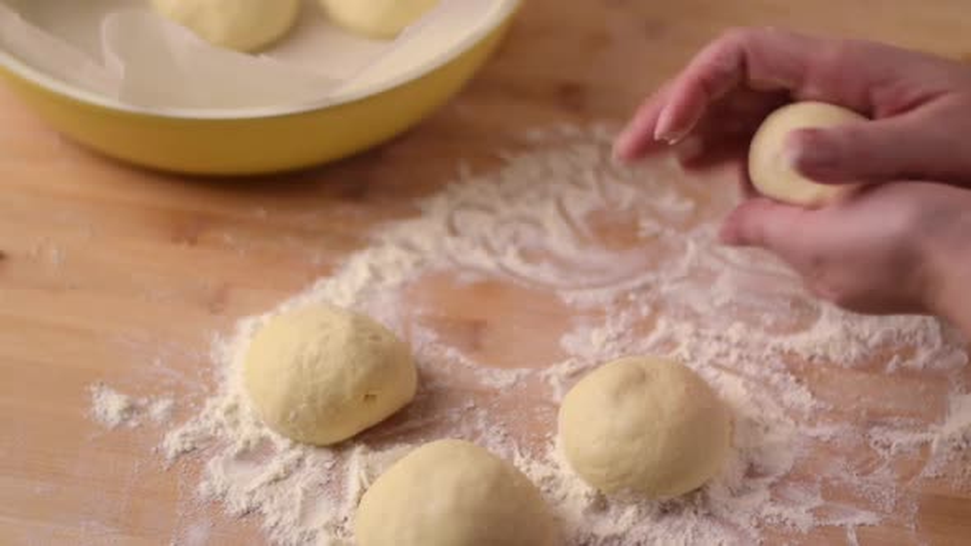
1. How far does the dough ball seen at (326, 374) lie from the point of view of this shot?
0.641m.
2. Could you tell me the width of the dough ball seen at (326, 374)?
0.068m.
